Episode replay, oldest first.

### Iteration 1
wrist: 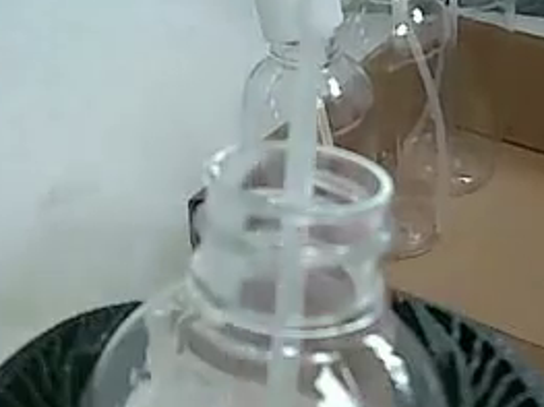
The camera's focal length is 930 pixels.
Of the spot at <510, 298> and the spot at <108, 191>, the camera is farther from the spot at <108, 191>.

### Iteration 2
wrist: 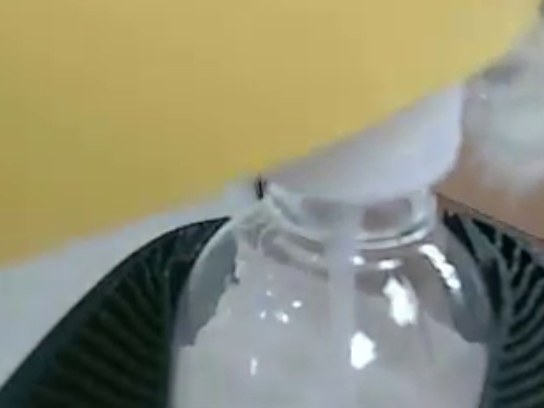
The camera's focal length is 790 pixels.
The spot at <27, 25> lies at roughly 1.9 in from the camera.
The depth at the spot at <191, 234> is 4.9 in.

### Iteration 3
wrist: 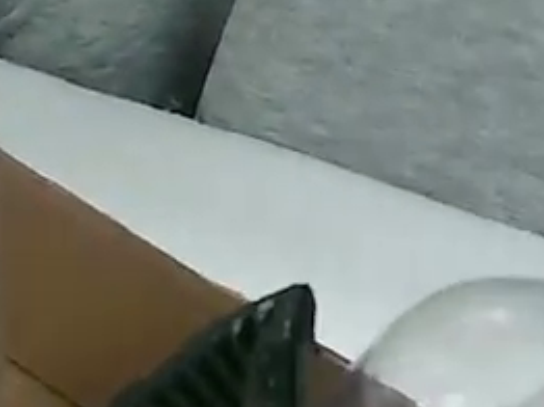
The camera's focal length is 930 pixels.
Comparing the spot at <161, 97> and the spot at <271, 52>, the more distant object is the spot at <161, 97>.
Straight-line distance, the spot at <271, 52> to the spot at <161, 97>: 2.8 in.
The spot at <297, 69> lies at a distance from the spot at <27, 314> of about 4.3 in.

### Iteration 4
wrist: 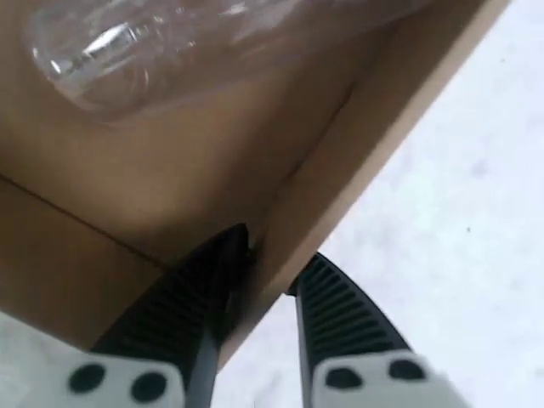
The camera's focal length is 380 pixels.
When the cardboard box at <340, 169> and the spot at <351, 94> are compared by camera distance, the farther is the spot at <351, 94>.
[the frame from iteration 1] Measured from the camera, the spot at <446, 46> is 12.6 in away.
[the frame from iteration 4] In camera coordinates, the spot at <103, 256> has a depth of 6.1 in.
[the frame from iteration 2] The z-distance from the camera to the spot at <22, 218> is 2.2 in.
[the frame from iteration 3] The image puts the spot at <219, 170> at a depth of 10.9 in.
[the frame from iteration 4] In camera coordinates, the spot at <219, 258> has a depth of 4.9 in.
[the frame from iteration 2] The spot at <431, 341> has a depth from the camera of 4.3 in.
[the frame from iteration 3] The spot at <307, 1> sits 10.0 in from the camera.
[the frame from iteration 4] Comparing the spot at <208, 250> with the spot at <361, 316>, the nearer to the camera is the spot at <361, 316>.
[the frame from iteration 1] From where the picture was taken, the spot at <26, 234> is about 15.0 in away.
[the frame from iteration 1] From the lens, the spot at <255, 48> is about 19.5 in away.
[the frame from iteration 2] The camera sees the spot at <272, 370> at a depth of 4.3 in.
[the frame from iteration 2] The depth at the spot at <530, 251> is 4.5 in.
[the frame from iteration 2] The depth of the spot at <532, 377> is 3.7 in.
